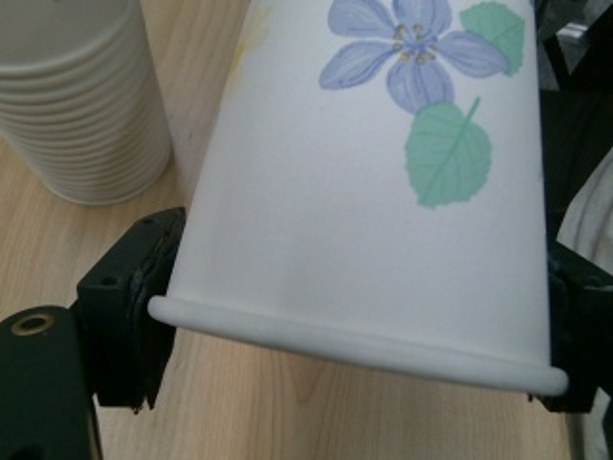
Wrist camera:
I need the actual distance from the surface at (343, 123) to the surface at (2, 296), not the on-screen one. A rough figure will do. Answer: 8 inches
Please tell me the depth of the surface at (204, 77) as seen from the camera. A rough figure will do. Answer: 10 inches
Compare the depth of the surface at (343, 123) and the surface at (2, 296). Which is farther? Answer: The surface at (2, 296)
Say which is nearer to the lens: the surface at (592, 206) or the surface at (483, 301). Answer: The surface at (483, 301)
